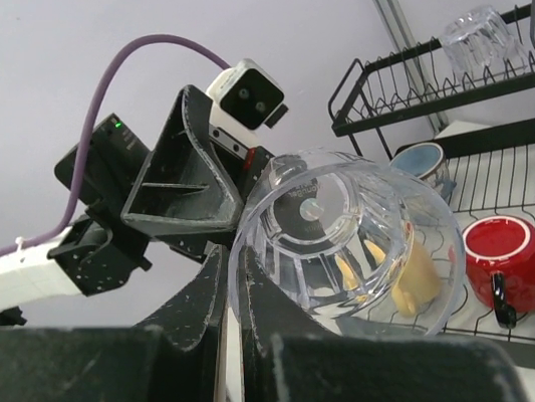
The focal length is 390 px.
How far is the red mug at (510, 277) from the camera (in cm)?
44.9
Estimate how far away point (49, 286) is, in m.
0.39
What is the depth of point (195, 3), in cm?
68.3
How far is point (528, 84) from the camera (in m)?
0.42
